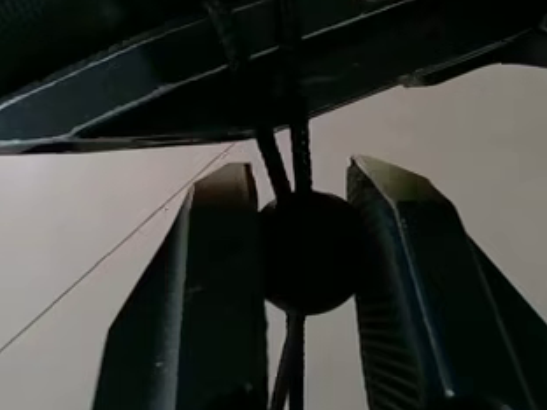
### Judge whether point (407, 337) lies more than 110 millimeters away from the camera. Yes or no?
No

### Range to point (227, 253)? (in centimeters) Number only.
7.7

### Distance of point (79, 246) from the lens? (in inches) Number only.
11.6

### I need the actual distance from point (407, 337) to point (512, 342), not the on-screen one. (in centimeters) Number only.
1.1

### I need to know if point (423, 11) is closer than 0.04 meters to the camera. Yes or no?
No

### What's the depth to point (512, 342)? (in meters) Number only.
0.070

